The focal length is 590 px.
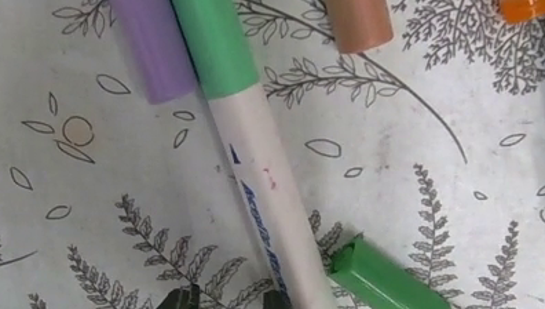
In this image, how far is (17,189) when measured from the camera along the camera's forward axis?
143mm

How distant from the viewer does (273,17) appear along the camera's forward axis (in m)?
0.14

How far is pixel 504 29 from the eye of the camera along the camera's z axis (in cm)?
13.7

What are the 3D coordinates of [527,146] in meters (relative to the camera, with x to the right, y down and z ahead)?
(0.059, -0.001, 0.142)

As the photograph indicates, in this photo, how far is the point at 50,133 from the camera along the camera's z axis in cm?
14.0

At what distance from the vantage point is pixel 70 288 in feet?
0.49

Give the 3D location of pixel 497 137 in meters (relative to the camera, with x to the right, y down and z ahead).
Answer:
(0.052, -0.004, 0.142)

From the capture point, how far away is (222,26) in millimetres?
125

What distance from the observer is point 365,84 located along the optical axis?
13.9 cm

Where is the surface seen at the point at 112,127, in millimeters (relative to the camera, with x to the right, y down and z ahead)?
(-38, -6, 140)

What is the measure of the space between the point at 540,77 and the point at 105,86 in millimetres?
99

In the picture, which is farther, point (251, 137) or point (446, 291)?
point (446, 291)

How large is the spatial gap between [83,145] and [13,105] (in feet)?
0.06

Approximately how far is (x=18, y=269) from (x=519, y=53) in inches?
5.18

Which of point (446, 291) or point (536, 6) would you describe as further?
point (446, 291)

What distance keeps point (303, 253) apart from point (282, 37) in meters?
0.05

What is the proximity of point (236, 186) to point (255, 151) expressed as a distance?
0.02 m

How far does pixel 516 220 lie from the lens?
14.6 centimetres

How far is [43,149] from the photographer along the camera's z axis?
141 mm
